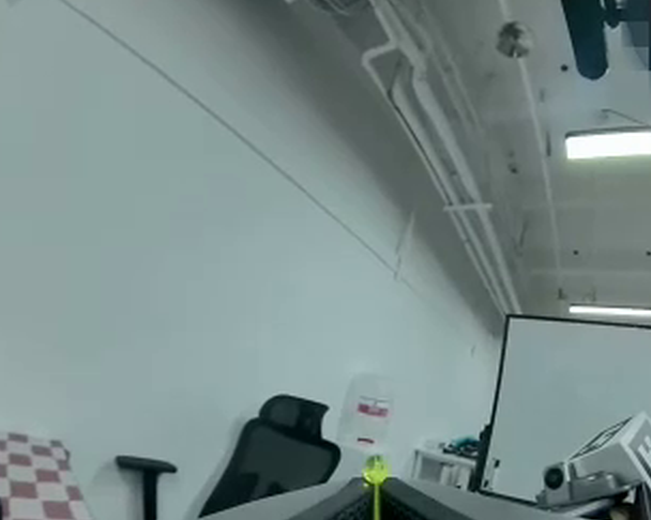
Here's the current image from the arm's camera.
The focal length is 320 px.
**Question:** Which is further off, the spot at pixel (367, 212) or the spot at pixel (508, 146)?
**Answer:** the spot at pixel (508, 146)

**Question:** Which is further off, the spot at pixel (315, 73) or the spot at pixel (542, 459)?
**Answer:** the spot at pixel (315, 73)

**Question:** Which is further off, the spot at pixel (422, 281) or the spot at pixel (544, 210)?
**Answer:** the spot at pixel (544, 210)

**Question:** What depth does the camera see the spot at pixel (634, 67) at in meters?
**Answer:** 1.59 meters

